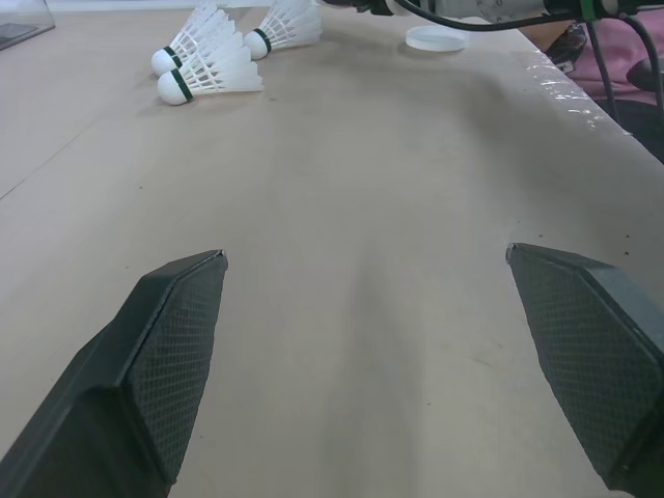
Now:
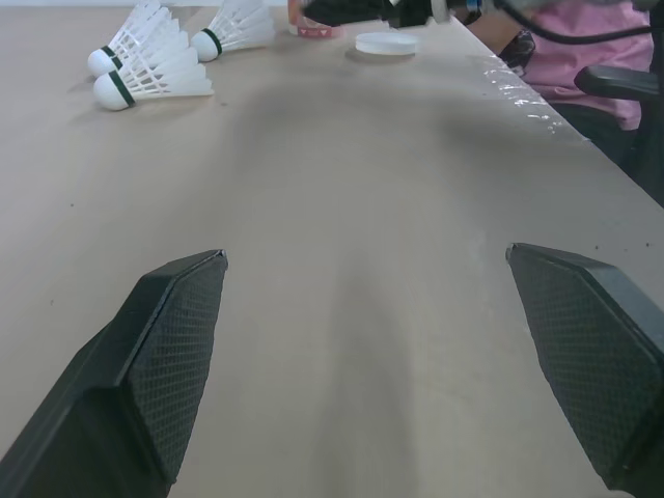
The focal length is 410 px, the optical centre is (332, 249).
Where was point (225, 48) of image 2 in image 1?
[274, 46]
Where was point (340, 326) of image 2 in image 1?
[373, 300]
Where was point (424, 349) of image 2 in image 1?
[450, 323]
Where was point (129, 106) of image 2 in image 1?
[187, 101]
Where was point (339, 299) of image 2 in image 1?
[373, 276]
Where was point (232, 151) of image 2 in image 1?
[280, 143]
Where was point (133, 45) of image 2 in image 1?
[191, 45]
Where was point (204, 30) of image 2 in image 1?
[255, 30]
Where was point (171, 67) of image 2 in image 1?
[226, 65]
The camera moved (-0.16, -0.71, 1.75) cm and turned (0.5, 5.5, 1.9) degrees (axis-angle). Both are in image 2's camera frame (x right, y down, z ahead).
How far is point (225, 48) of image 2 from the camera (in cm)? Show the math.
Match in image 1: (274, 46)
Lens distortion: small
With the camera's turn undone = (274, 46) rotated by (-0.5, -5.5, -1.9) degrees = (227, 49)
Disparity in x = 227 - 225 = 2 px, too small to triangulate
Depth ≈ 40.0 cm
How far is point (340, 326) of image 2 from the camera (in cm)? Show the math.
Match in image 1: (373, 300)
Lens distortion: small
With the camera's turn undone = (373, 300) rotated by (-0.5, -5.5, -1.9) degrees = (335, 303)
Disparity in y = 303 - 326 = -23 px
Pixels from centre = 303 - 249 = 54 px
Depth = (focal length * move down - pixels from centre * move ahead) / disparity = (410 * (-0.71) - 54 * 1.75) / (-23) = (-291.1 - 94.5) / (-23) = -385.6 / (-23) = 16.8 cm
